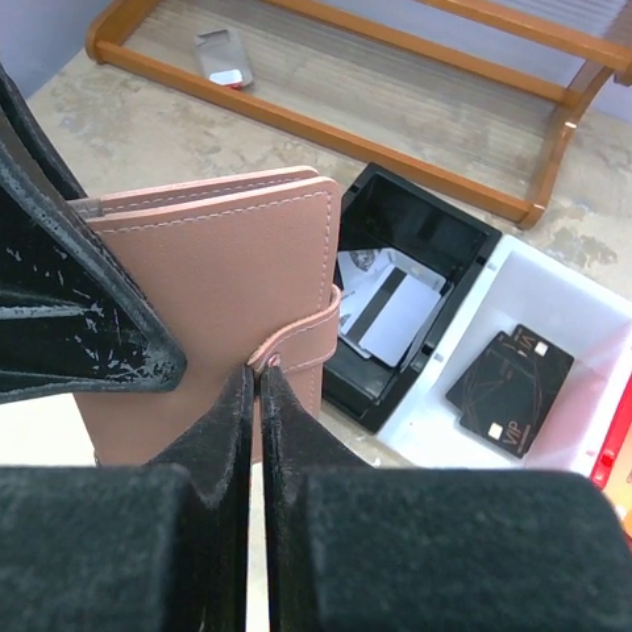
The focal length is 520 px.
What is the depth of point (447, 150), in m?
0.53
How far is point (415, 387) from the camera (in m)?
0.35
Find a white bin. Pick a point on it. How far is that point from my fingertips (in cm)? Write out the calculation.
Where the fingertips would meet: pixel (258, 377), depth: about 15.0 cm
White bin: pixel (524, 289), depth: about 41.7 cm
Ahead = object depth - fingertip depth = 41.7 - 15.0 = 26.7 cm
Right of the fingertips: about 21.4 cm
Down from the fingertips: about -4.3 cm
Straight-line distance = sqrt(ahead^2 + right^2 + down^2) = sqrt(26.7^2 + 21.4^2 + (-4.3)^2) = 34.5 cm
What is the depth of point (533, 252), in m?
0.39
